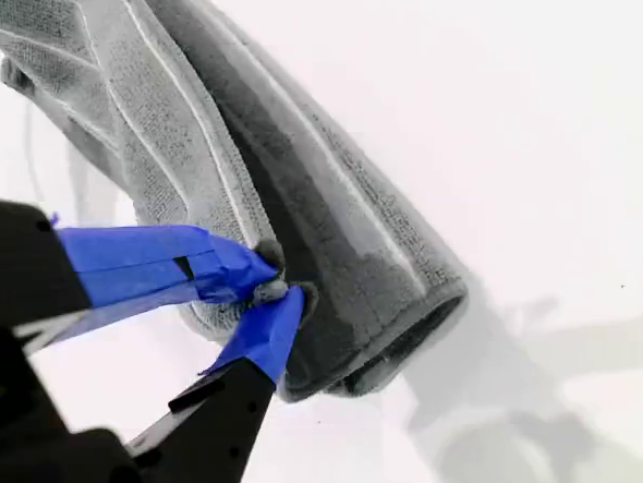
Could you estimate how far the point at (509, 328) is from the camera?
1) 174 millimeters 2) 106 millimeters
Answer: 1
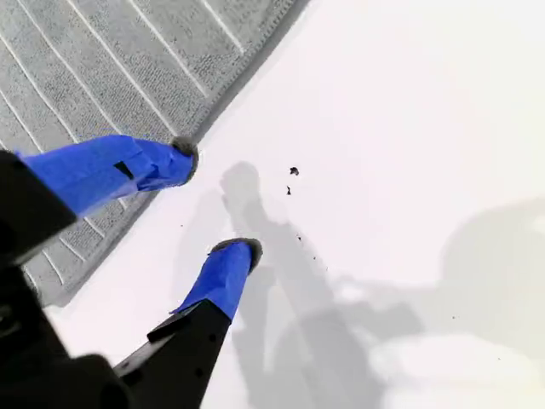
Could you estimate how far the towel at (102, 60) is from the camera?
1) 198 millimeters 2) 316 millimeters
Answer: 1
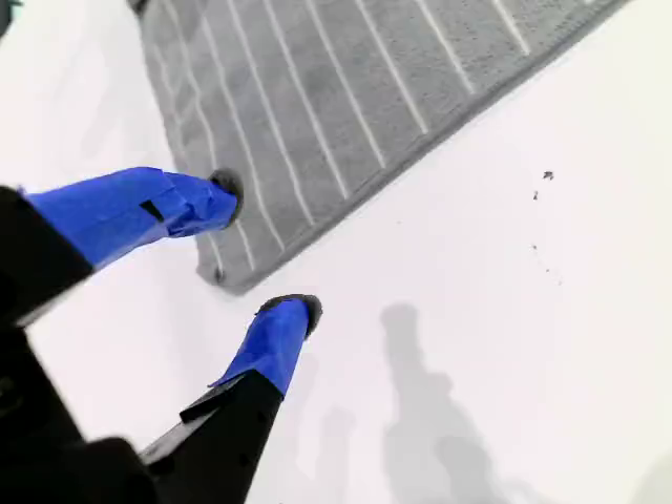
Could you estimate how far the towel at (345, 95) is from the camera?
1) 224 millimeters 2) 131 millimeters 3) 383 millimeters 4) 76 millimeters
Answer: 1
